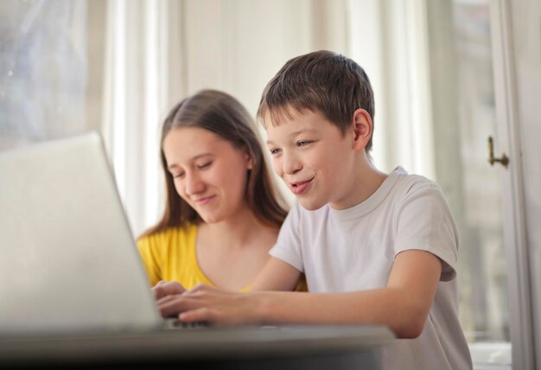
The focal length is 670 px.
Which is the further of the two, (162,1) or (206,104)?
(162,1)

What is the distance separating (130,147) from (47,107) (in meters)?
0.26

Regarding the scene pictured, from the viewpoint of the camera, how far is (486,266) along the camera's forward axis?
68.3 inches

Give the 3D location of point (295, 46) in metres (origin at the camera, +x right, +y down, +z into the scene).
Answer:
(0.08, -0.41, 1.97)

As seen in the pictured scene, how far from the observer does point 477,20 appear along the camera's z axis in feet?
5.69

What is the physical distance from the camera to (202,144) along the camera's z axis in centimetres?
149

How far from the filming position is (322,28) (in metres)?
1.94

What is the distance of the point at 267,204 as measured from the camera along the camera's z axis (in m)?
1.56

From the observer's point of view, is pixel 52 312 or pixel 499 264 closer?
pixel 52 312

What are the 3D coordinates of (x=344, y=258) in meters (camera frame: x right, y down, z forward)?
(0.14, 0.14, 1.22)

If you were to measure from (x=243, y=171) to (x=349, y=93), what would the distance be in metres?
0.44

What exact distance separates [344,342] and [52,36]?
1648 millimetres

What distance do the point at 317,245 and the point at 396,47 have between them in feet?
2.70

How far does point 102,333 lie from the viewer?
403mm

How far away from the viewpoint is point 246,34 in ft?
6.82

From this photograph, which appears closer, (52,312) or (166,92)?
(52,312)

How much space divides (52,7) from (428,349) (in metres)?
1.38

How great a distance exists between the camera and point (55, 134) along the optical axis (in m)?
1.83

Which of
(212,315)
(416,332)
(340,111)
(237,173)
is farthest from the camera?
(237,173)

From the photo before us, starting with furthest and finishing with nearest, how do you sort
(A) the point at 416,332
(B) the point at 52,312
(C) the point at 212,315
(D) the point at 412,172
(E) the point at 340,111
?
(D) the point at 412,172
(E) the point at 340,111
(A) the point at 416,332
(C) the point at 212,315
(B) the point at 52,312

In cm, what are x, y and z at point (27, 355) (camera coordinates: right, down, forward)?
(-13, 9, 35)

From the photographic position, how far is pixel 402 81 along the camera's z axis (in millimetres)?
1844

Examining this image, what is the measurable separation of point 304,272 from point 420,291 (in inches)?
19.0
